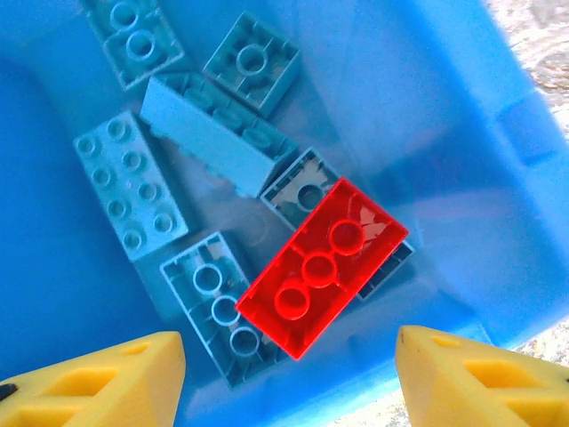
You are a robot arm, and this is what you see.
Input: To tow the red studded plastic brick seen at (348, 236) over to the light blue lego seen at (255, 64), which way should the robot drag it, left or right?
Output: left
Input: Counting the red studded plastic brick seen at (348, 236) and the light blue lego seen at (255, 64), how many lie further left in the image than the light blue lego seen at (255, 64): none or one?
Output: none
